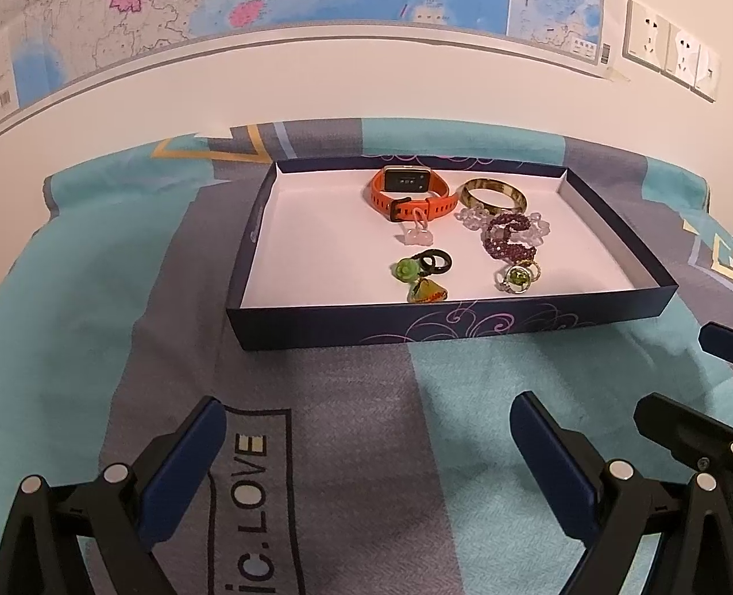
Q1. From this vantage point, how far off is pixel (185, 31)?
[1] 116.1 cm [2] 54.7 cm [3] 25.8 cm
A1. [3] 25.8 cm

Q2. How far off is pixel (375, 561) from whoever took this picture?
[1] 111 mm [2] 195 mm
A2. [1] 111 mm

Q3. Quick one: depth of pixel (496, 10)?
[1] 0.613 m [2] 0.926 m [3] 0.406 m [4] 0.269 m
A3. [4] 0.269 m

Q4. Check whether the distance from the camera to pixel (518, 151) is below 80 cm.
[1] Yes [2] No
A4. [1] Yes

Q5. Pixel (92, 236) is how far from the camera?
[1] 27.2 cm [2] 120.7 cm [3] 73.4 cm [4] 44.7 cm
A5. [1] 27.2 cm

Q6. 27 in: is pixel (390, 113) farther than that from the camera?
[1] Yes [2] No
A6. [2] No

